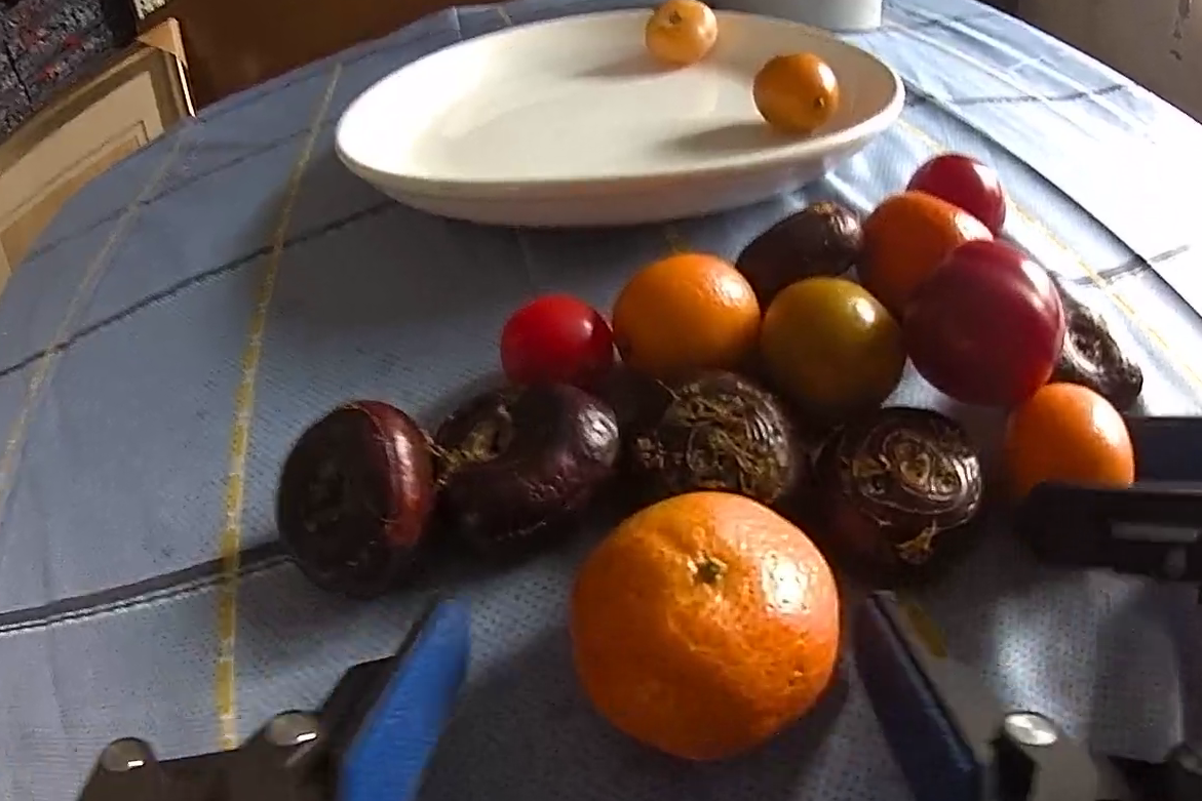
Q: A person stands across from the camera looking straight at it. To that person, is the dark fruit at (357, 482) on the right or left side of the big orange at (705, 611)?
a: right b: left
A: a
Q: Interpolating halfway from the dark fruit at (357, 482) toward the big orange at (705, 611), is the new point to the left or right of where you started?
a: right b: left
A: a
